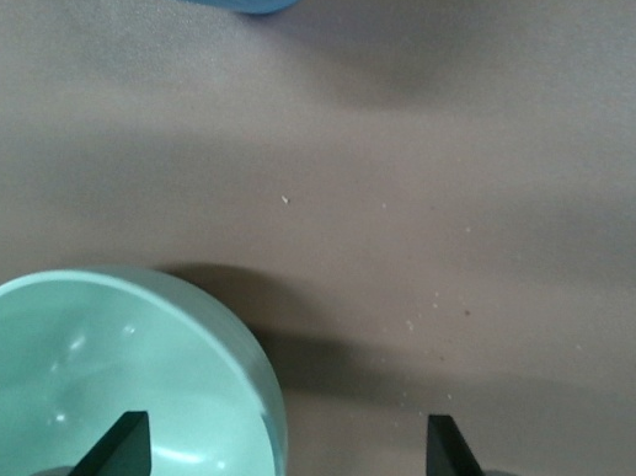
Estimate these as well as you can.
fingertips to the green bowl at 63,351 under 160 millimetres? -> yes
